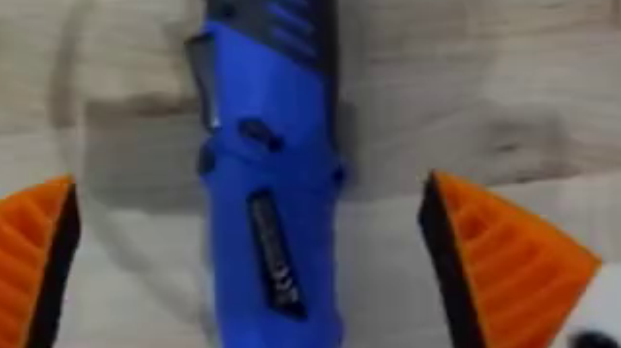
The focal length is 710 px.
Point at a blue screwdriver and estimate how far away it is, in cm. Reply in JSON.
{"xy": [262, 49], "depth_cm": 24.3}
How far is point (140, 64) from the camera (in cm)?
28.1
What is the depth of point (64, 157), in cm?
28.9
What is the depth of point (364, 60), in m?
0.280
